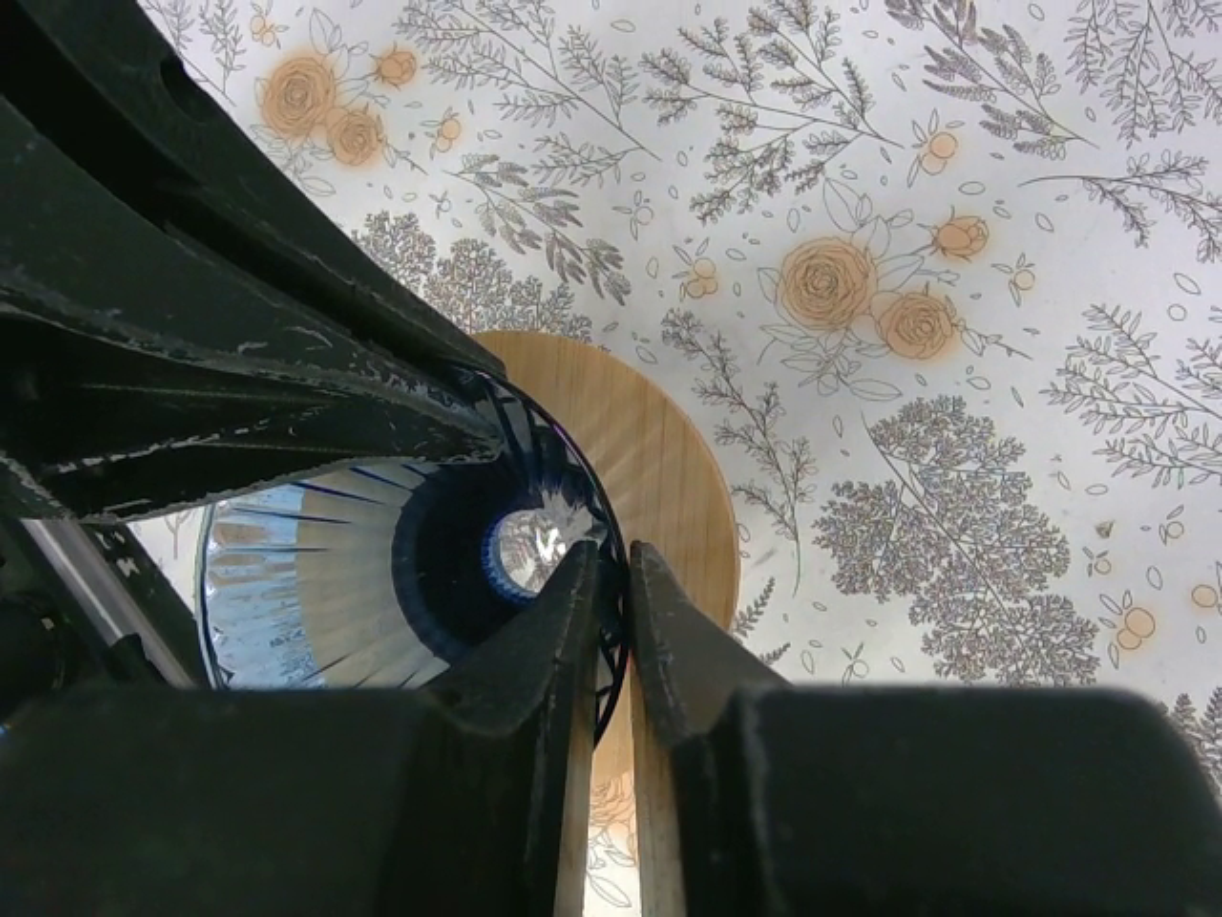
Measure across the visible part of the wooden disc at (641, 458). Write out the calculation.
Physical size ≈ 7.7 cm
Edge pixels: (552, 336), (736, 589)
Apparent size = √((736 − 552)² + (589 − 336)²) = 313 px
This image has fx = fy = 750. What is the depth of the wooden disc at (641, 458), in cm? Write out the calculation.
Distance = focal length × physical size / apparent size = 750 × 7.7 / 313 = 18.5 cm
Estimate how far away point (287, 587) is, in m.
0.175
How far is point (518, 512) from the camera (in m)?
0.211
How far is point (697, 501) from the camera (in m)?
0.181
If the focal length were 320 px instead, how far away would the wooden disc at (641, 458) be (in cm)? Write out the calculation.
Distance = focal length × physical size / apparent size = 320 × 7.7 / 313 = 7.9 cm
